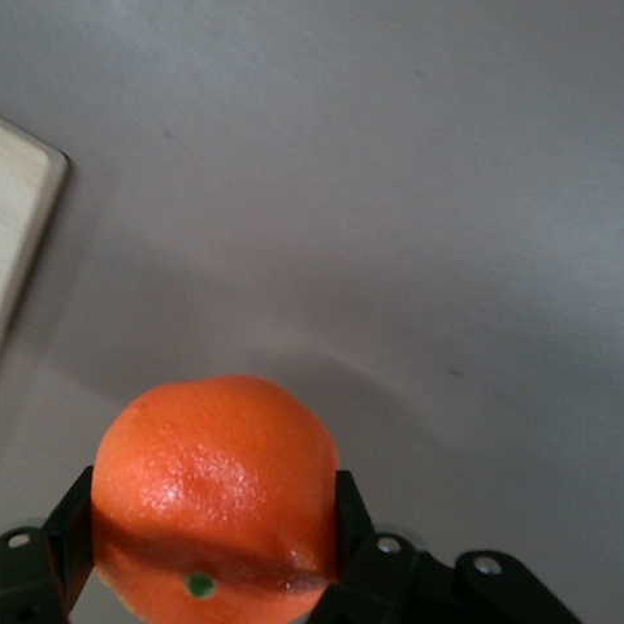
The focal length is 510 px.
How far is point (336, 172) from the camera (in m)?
0.213
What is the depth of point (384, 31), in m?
0.195
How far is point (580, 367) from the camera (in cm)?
22.2
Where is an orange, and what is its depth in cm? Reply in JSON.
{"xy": [215, 468], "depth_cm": 12.3}
